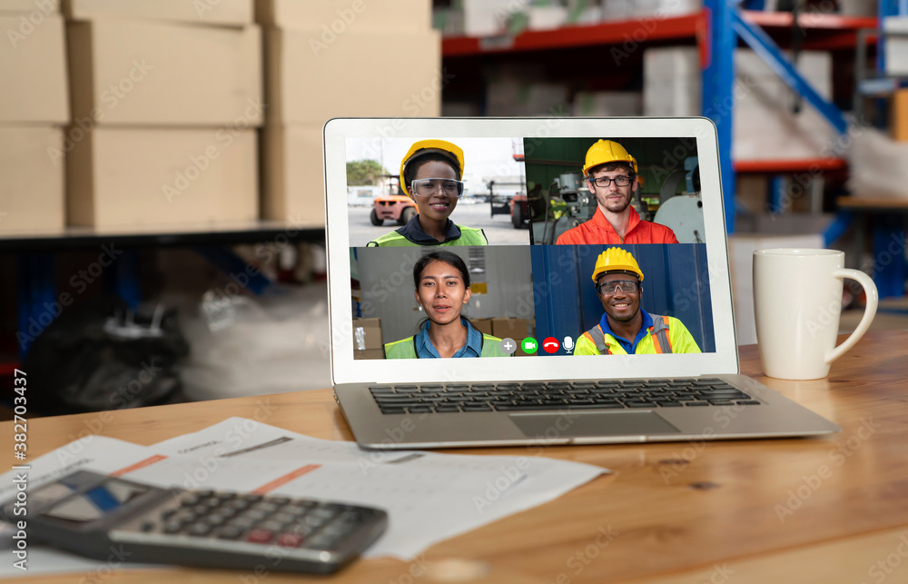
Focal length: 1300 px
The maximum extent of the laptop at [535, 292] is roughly 39.4 centimeters.
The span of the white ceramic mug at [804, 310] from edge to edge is 9.7 centimeters.
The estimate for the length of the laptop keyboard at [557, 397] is 25.9 centimeters.
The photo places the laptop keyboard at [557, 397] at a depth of 87.4 centimeters.
